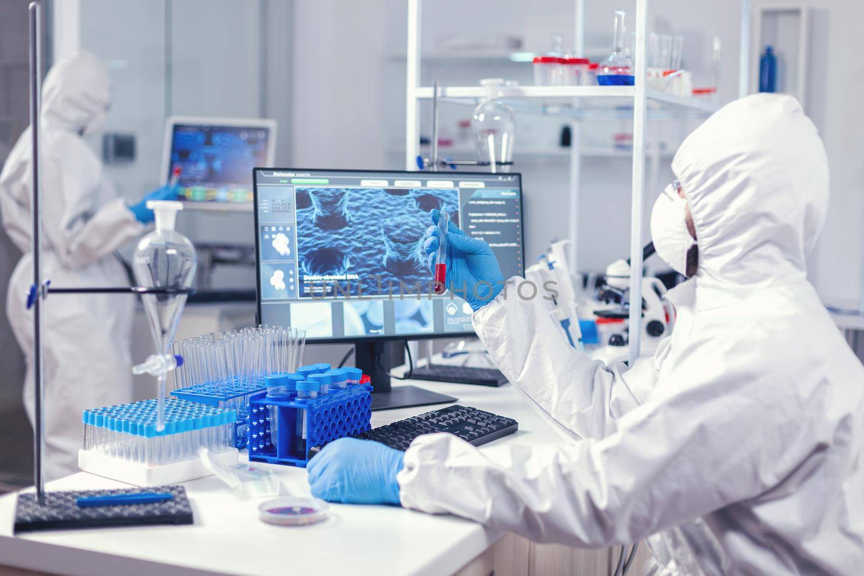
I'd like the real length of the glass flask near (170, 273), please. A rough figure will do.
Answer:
0.3 metres.
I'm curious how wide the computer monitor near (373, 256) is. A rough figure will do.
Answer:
0.5 metres.
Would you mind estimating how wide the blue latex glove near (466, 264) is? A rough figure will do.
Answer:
0.1 metres.
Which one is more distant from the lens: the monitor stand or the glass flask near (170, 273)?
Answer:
The monitor stand.
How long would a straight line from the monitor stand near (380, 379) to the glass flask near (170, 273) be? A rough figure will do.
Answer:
0.8 metres.
